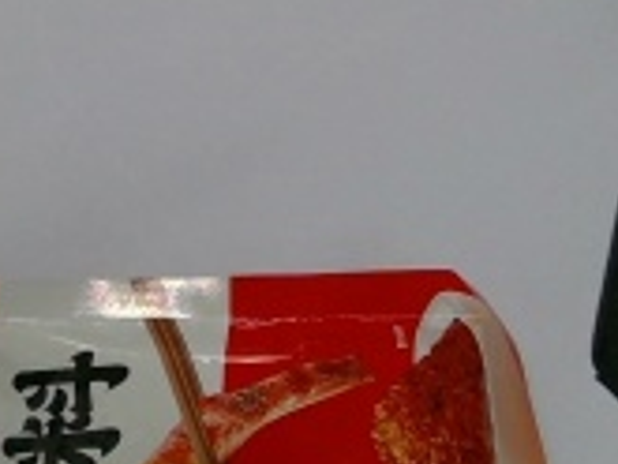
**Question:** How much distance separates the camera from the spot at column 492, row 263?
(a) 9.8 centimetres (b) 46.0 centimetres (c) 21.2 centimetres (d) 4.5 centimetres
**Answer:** (c)

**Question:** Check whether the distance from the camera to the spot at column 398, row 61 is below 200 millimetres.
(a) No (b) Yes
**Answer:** (a)

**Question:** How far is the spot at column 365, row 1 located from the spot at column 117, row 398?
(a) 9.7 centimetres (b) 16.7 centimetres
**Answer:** (b)

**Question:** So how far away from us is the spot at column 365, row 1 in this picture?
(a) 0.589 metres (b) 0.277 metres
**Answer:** (b)

